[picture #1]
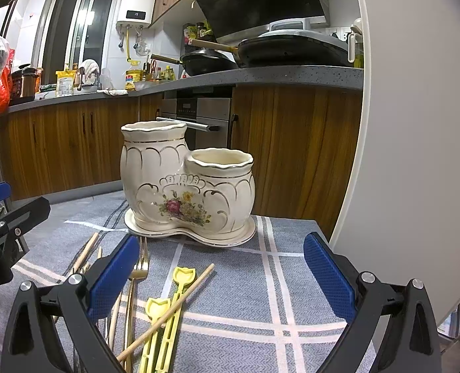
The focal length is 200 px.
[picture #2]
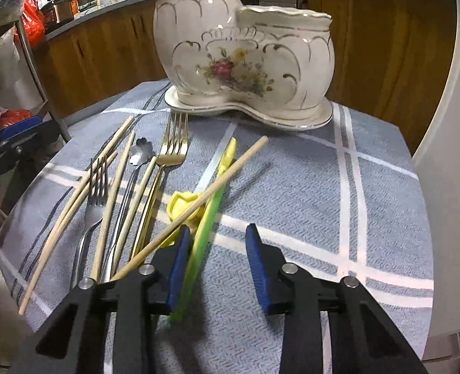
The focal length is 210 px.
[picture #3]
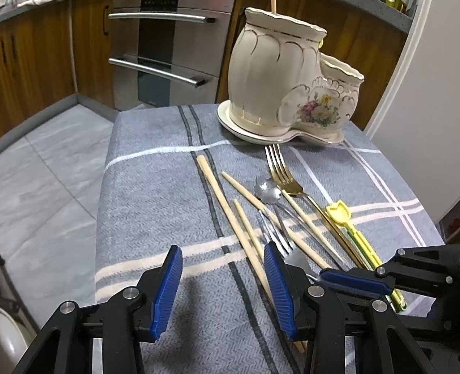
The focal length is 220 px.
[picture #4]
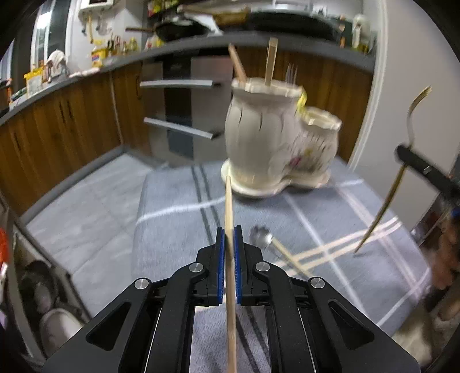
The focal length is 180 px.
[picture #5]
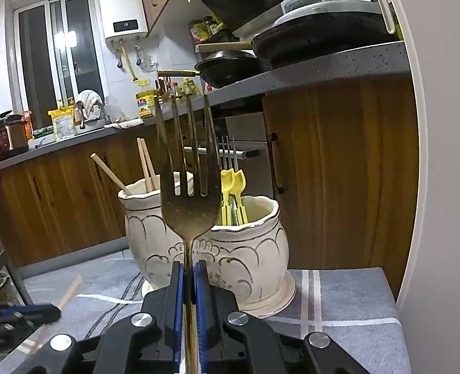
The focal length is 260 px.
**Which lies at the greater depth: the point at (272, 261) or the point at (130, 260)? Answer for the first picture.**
point at (272, 261)

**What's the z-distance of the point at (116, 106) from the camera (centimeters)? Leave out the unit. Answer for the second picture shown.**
25.6

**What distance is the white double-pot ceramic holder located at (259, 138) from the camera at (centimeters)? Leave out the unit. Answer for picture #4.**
18.3

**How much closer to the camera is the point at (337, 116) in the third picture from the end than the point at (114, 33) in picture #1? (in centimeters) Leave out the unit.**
110.4

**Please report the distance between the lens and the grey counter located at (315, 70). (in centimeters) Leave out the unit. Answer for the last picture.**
40.4

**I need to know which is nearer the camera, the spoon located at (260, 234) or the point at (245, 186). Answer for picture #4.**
spoon located at (260, 234)

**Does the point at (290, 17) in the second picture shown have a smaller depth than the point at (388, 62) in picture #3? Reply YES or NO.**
YES

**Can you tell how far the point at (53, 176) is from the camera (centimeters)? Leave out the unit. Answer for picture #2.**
17.2

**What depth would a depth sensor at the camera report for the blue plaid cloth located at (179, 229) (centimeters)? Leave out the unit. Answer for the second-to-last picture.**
20.4

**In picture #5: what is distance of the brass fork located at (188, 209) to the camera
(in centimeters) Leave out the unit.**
11.2

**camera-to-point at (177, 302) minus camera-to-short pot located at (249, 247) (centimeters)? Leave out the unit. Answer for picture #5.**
-13.4

